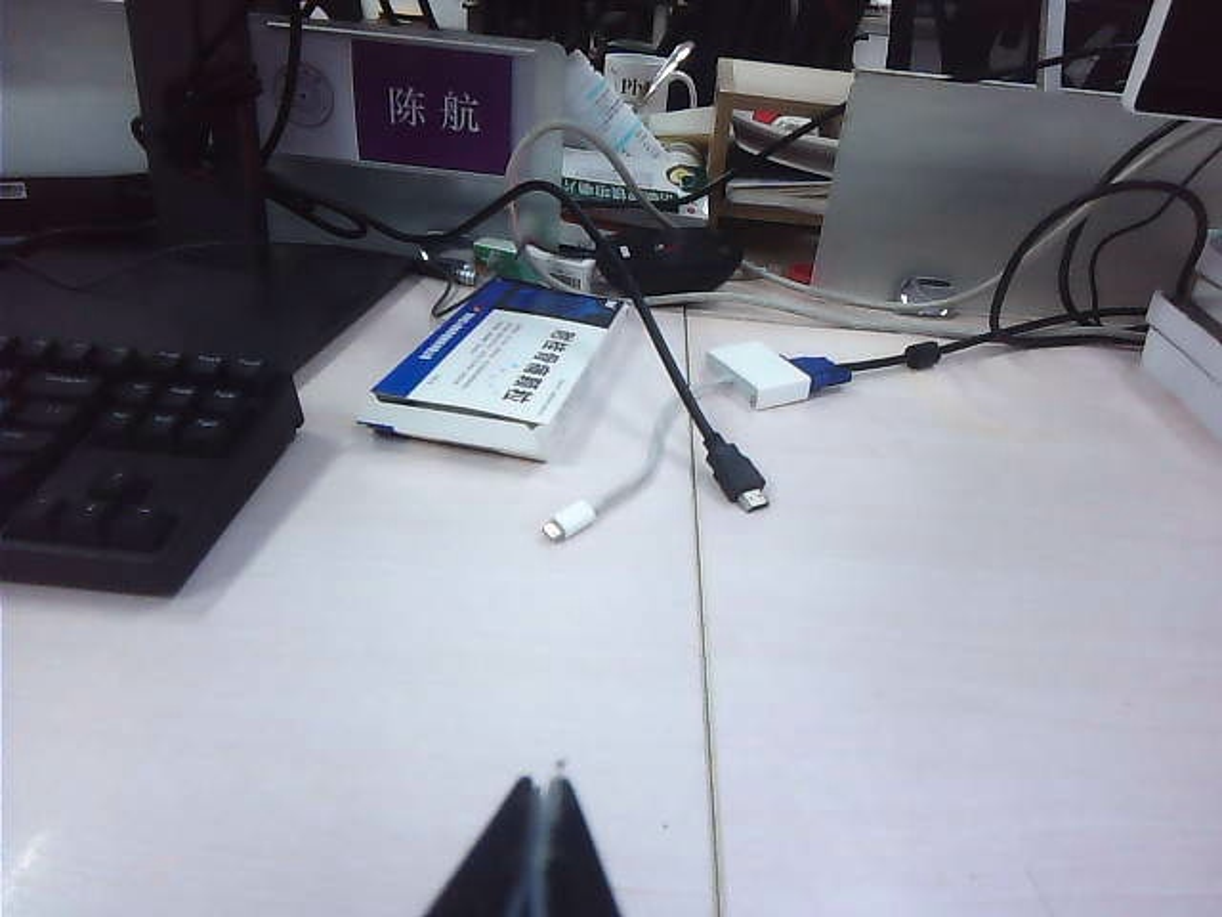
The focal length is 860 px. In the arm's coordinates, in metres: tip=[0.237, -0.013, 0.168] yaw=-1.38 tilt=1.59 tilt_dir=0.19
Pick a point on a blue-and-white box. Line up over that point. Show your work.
Blue-and-white box: pixel (499, 365)
Going straight down, the gripper lands: below the image
Offset right in the image ≈ -0.060 m
Offset up in the image ≈ 0.376 m
Image right, in the arm's axes = (cos(yaw), sin(yaw)) = (cos(-1.38), sin(-1.38)) = (0.190, -0.982)
Image up, in the arm's axes = (-sin(yaw), cos(yaw)) = (0.982, 0.190)
Move = offset right * image right + offset up * image up = -0.060 * (0.190, -0.982) + 0.376 * (0.982, 0.190) = (0.358, 0.130) m
New position = tip + move = (0.237, -0.013) + (0.358, 0.130) = (0.595, 0.117) m
Distance to move = sqrt(0.358^2 + 0.130^2) = 0.381 m
Lined up before the move (within 0.02 m)? 0.381 >= 0.02, so no
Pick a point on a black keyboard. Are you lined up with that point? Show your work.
Black keyboard: pixel (115, 449)
Going straight down, the gripper lands: below the image
Offset right in the image ≈ -0.202 m
Offset up in the image ≈ 0.254 m
Image right, in the arm's axes = (cos(yaw), sin(yaw)) = (cos(-1.38), sin(-1.38)) = (0.190, -0.982)
Image up, in the arm's axes = (-sin(yaw), cos(yaw)) = (0.982, 0.190)
Move = offset right * image right + offset up * image up = -0.202 * (0.190, -0.982) + 0.254 * (0.982, 0.190) = (0.211, 0.247) m
New position = tip + move = (0.237, -0.013) + (0.211, 0.247) = (0.448, 0.234) m
Distance to move = sqrt(0.211^2 + 0.247^2) = 0.325 m
Lined up (within 0.02 m)? 0.325 >= 0.02, so no
